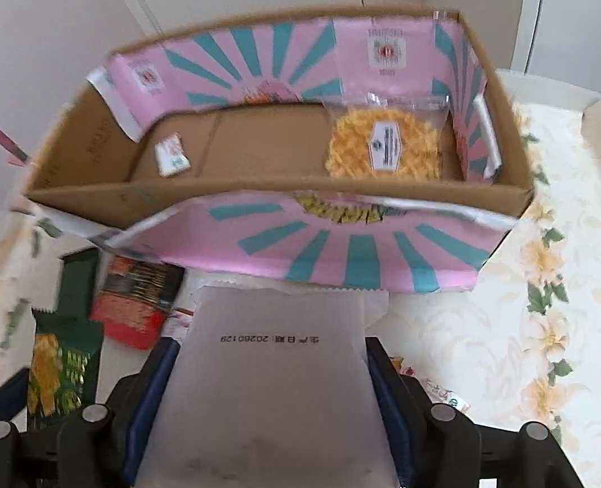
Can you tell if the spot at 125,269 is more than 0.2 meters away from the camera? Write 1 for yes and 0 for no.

1

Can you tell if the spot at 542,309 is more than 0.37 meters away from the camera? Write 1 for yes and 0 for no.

0

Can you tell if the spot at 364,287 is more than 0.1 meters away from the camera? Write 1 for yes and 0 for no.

1

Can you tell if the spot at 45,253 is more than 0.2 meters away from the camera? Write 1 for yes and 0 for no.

1

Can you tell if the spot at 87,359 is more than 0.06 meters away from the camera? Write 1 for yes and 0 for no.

1

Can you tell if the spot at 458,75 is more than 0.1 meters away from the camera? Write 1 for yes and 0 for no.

1

